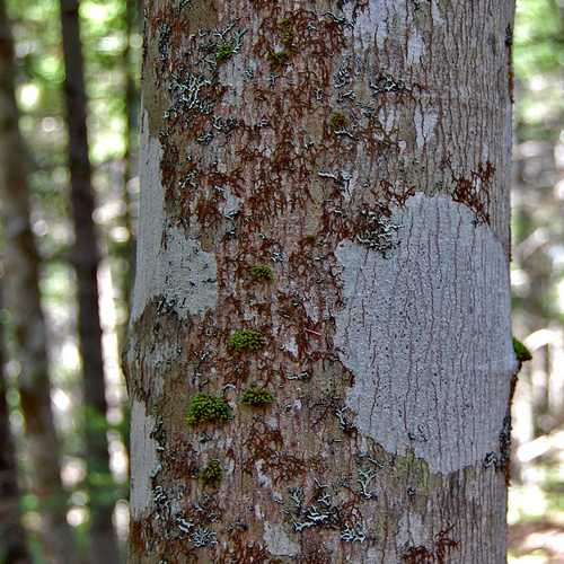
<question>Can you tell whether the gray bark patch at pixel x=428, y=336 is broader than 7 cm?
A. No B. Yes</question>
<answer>B</answer>
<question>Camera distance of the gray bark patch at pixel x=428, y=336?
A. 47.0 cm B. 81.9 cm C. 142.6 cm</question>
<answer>B</answer>
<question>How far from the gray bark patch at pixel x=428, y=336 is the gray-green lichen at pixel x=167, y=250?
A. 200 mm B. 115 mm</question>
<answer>A</answer>
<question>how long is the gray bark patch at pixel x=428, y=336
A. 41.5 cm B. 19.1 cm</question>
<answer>B</answer>
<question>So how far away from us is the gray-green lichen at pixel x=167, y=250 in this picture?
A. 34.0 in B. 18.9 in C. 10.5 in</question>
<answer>A</answer>
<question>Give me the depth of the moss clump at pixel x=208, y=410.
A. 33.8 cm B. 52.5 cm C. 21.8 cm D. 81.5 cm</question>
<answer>D</answer>
